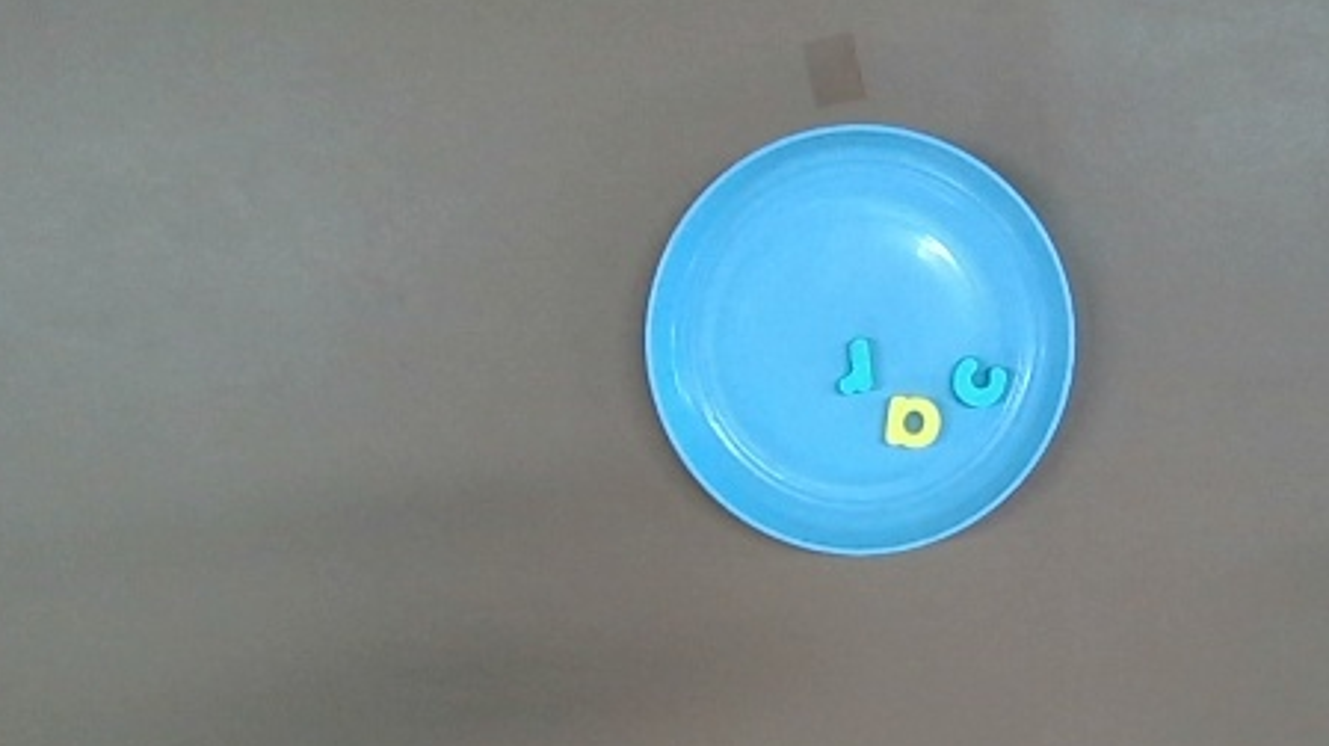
[request] Looking at the blue plate, how wide is it in m? Roughly is fine. Answer in JSON.
[reply] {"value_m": 0.20}
